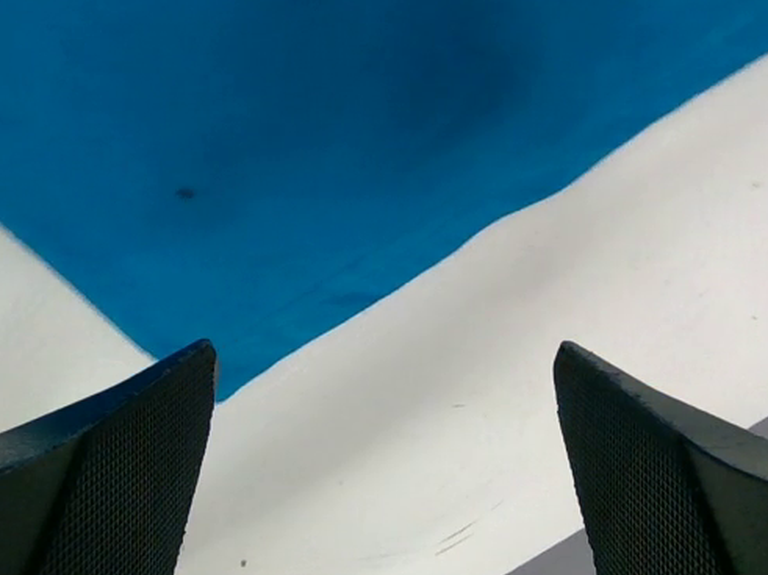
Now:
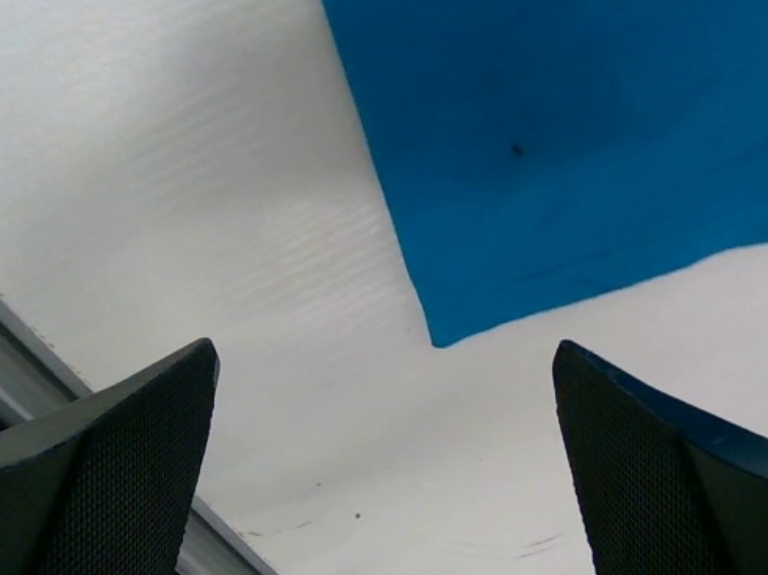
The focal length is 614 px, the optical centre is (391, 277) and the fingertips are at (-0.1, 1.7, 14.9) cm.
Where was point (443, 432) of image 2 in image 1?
[282, 471]
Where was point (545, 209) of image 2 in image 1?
[254, 241]
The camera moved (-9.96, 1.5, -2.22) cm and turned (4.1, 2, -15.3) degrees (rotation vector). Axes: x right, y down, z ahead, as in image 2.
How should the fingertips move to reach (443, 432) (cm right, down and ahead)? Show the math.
Match in image 1: (282, 471)
Lens distortion: small
Without the rotation = (282, 471) rotated by (-4.1, -2, 15.3) degrees = (202, 482)
Parallax in x = 202 - 443 = -241 px
Pixels from centre = 202 - 391 = -189 px
Depth = (focal length * move right - pixels from centre * move ahead) / parallax = (614 * (-9.96) - (-189) * (-2.22)) / (-241) = (-6115.44 - 419.58) / (-241) = -6535.02 / (-241) = 27.1 cm
Right of the camera = (x - centre x) * depth / focal length = (443 - 391) * 27.1 / 614 = 2.3 cm
Down from the camera = (y - centre y) * depth / focal length = (432 - 277) * 27.1 / 614 = 6.8 cm
Offset = (right, down, depth) - fingertips = (2.3, 6.8, 27.1) - (-0.1, 1.7, 14.9) = (2.4, 5.1, 12.2) cm
Is that point where the fingertips would close? no
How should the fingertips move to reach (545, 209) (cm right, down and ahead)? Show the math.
Match in image 1: (254, 241)
Lens distortion: small
Without the rotation = (254, 241) rotated by (-4.1, -2, 15.3) degrees = (241, 246)
Parallax in x = 241 - 545 = -304 px
Pixels from centre = 241 - 391 = -150 px
Depth = (focal length * move right - pixels from centre * move ahead) / parallax = (614 * (-9.96) - (-150) * (-2.22)) / (-304) = (-6115.44 - 333) / (-304) = -6448.44 / (-304) = 21.2 cm
Right of the camera = (x - centre x) * depth / focal length = (545 - 391) * 21.2 / 614 = 5.3 cm
Down from the camera = (y - centre y) * depth / focal length = (209 - 277) * 21.2 / 614 = -2.3 cm
Offset = (right, down, depth) - fingertips = (5.3, -2.3, 21.2) - (-0.1, 1.7, 14.9) = (5.4, -4.0, 6.3) cm
Is that point where the fingertips would close? no
